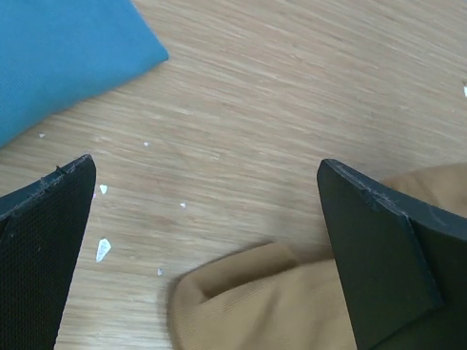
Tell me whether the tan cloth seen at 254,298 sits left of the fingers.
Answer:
No
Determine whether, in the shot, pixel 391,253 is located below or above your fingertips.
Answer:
Below
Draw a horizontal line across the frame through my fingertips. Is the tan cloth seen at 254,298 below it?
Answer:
Yes
